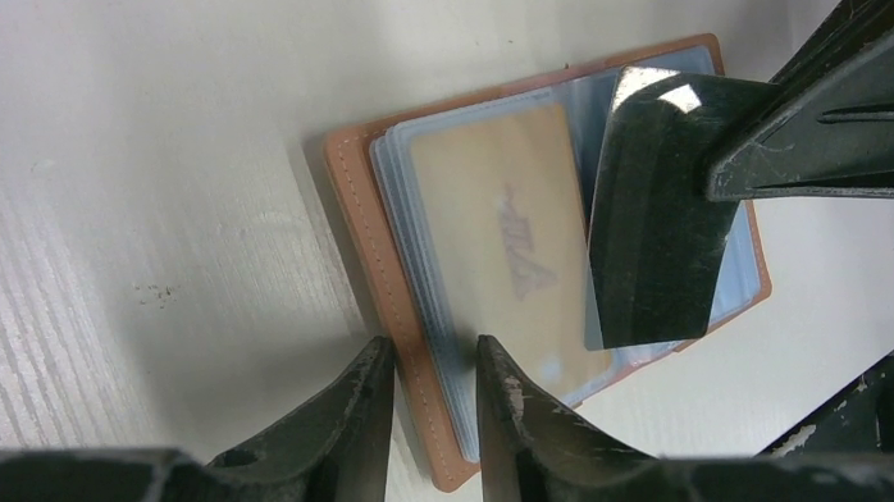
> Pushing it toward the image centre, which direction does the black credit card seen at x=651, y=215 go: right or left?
left
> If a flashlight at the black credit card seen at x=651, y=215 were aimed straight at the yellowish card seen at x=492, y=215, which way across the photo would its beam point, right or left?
left
